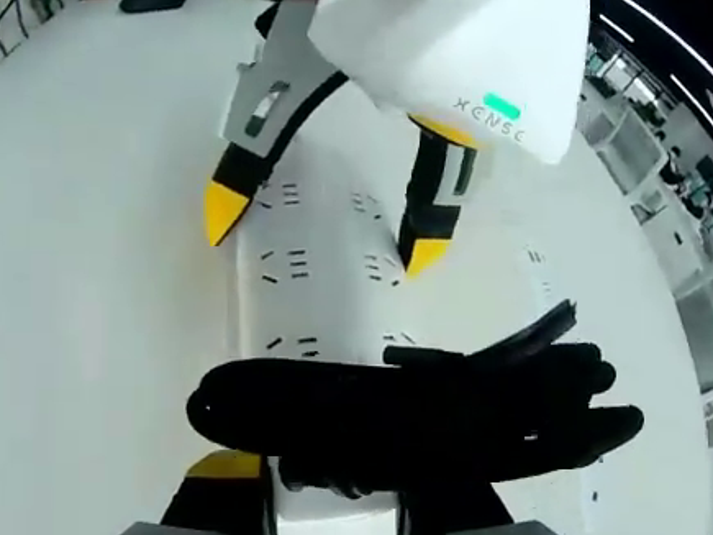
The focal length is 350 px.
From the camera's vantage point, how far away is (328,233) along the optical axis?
0.183 meters

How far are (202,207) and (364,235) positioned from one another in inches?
3.99

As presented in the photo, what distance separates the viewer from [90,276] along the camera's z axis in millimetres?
149

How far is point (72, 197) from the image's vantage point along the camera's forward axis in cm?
16.5

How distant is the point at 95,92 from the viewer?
0.704 ft

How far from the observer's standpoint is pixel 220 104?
25.4 cm

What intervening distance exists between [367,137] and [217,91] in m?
0.143

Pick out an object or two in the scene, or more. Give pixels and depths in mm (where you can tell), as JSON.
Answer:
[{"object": "power strip", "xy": [333, 291], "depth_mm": 167}, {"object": "cord coil", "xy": [407, 414]}, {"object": "white table", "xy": [30, 332]}]

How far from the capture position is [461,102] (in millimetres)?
63

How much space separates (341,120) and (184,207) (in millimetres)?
171

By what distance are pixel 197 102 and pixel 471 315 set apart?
0.276m

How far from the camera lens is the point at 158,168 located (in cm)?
20.1

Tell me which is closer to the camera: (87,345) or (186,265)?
(87,345)

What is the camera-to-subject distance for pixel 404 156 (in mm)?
306

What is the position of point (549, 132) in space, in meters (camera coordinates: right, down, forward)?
(0.044, -0.032, 0.067)

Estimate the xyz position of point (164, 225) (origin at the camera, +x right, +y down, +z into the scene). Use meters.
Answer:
(-0.112, -0.027, 0.182)

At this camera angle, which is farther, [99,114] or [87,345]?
[99,114]

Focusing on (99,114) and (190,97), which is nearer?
(99,114)
